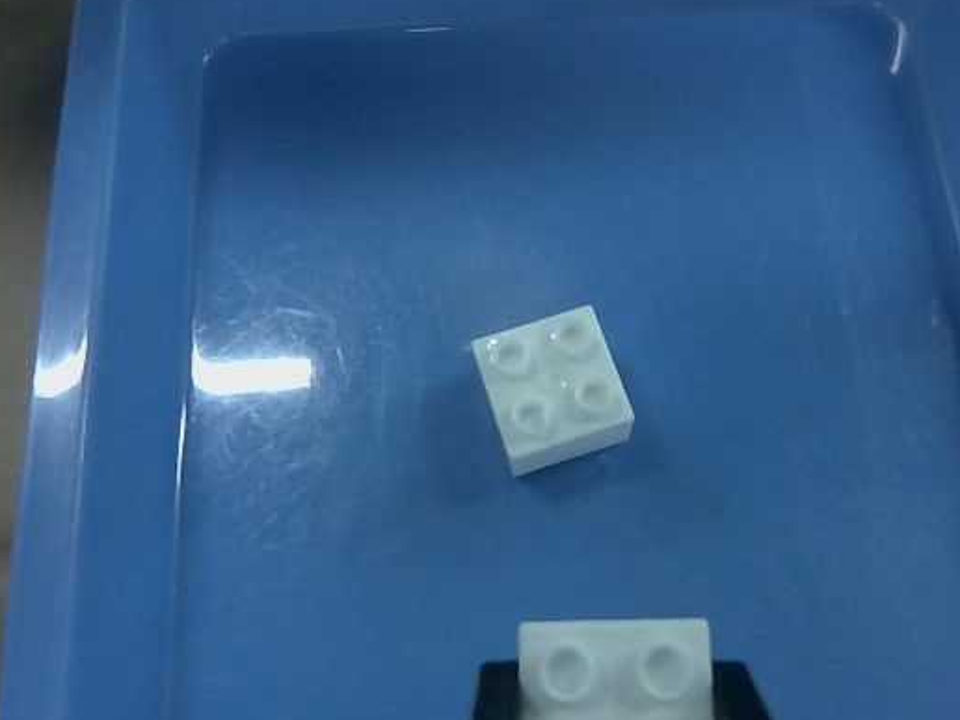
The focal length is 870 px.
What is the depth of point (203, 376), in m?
0.233
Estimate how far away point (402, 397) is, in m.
0.232
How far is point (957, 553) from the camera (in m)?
0.220
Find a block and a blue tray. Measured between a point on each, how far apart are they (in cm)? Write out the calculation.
Block: at (551, 376), depth ≈ 21.4 cm
Blue tray: at (812, 179), depth ≈ 25.4 cm
Gap in the image plane ≈ 9.7 cm
Depth gap = 25.4 - 21.4 = 4.0 cm
Total distance = √(gap in the image plane² + depth gap²) = √(9.7² + 4.0²) = 10.5 cm
